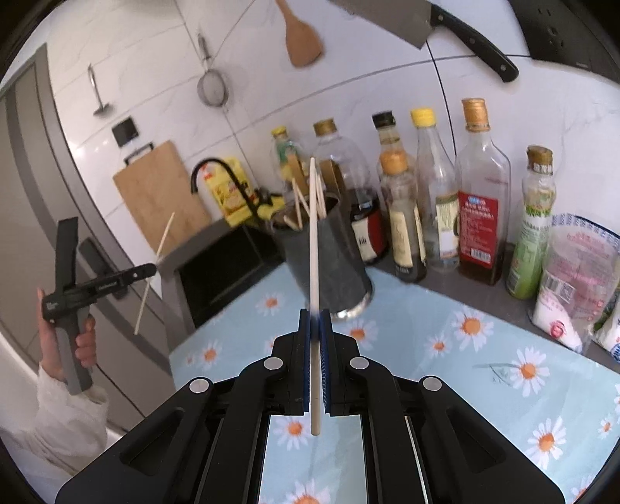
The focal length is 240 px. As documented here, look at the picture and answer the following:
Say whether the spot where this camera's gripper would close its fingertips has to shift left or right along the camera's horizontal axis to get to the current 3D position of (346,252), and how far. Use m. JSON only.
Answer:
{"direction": "right", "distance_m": 0.047}

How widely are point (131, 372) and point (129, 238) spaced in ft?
2.155

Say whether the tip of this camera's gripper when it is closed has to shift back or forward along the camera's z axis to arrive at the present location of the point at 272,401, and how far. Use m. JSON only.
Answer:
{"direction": "back", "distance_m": 0.062}

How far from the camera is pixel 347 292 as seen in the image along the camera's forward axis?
1.091 feet

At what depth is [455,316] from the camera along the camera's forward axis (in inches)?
10.78

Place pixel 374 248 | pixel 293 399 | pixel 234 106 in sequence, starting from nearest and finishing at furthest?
pixel 293 399 < pixel 374 248 < pixel 234 106

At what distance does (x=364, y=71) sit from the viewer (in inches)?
11.30

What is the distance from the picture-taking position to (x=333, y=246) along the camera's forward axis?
0.956 ft

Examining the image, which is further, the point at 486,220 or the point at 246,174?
the point at 246,174

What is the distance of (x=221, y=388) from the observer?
70 mm

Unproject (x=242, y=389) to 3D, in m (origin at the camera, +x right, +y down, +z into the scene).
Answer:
(-0.021, 0.041, 0.065)

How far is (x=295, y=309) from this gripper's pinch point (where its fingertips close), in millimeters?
284

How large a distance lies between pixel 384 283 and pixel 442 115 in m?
0.278

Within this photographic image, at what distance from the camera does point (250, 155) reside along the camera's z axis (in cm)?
81.7

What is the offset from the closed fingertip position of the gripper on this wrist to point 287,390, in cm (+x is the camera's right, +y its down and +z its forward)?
(-0.9, 0.8, -5.8)

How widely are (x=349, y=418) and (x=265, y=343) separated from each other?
7.43 inches

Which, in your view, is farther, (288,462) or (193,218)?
(193,218)

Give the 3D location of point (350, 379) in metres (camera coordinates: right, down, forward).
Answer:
(0.014, 0.041, 0.073)

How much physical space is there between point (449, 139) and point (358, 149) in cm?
14.5

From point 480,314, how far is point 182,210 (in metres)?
0.901

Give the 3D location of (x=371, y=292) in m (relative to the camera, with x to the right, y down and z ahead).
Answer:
(0.098, 0.056, 0.371)

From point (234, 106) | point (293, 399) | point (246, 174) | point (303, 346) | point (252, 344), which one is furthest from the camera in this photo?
point (246, 174)

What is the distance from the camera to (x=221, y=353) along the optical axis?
1.240 feet

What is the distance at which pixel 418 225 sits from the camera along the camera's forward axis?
30.4 centimetres

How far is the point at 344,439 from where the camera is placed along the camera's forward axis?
0.206m

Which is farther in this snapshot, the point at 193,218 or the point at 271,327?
the point at 193,218

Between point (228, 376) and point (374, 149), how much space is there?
463 millimetres
